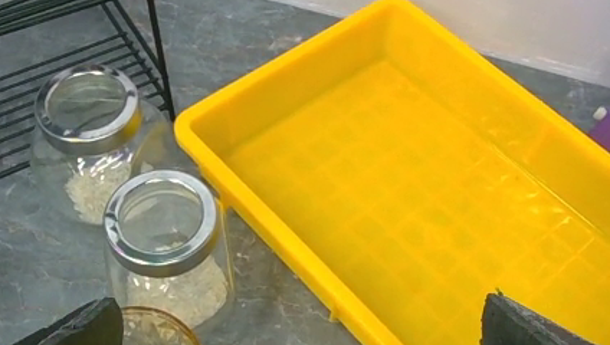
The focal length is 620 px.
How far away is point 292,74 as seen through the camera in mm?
528

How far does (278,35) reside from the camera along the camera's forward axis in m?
0.63

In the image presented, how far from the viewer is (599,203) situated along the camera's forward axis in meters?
0.49

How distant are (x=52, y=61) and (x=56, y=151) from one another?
7.53 inches

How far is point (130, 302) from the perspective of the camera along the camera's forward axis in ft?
1.28

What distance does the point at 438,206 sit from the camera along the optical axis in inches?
20.21

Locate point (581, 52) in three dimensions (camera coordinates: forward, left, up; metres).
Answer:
(0.601, -0.262, 0.112)

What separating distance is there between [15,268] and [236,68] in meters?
0.27

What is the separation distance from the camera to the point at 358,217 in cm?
50.3

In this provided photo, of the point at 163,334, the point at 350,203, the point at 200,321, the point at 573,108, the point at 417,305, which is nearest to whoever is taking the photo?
the point at 163,334

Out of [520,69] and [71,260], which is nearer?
[71,260]

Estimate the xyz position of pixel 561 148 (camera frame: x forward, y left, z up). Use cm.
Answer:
(50.0, -20.5, 1.8)

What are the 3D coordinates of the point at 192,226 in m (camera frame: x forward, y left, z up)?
(0.374, 0.068, -0.033)

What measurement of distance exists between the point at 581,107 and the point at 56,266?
0.49 metres

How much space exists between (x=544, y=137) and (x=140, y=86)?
352 millimetres

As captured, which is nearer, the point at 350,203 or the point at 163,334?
the point at 163,334

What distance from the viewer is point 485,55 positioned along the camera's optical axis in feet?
2.08

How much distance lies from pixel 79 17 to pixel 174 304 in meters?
0.36

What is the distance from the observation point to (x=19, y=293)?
0.45 m

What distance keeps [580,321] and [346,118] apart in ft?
0.84

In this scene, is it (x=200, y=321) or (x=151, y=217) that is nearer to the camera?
(x=151, y=217)

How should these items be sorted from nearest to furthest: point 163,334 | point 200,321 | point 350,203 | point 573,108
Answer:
point 163,334, point 200,321, point 350,203, point 573,108

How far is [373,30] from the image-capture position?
57.1cm
